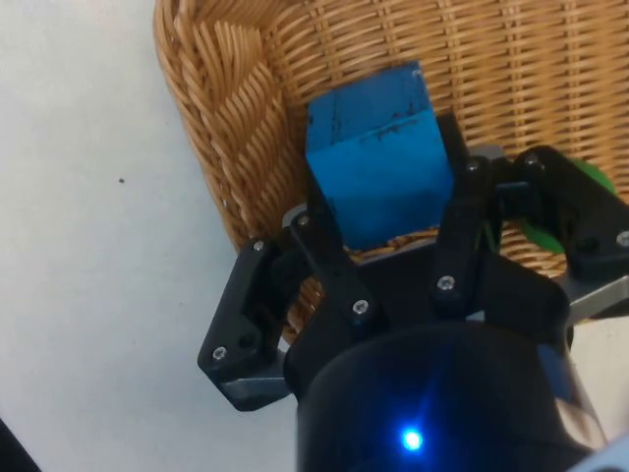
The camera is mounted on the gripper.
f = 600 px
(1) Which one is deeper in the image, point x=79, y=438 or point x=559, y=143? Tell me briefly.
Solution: It would be point x=79, y=438.
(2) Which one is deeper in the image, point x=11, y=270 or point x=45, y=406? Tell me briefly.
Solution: It would be point x=45, y=406.
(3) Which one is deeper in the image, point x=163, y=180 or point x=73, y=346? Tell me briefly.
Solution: It would be point x=73, y=346.
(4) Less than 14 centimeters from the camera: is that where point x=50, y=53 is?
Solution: no
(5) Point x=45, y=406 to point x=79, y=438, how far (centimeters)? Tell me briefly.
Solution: That's roughly 3.7 centimeters.
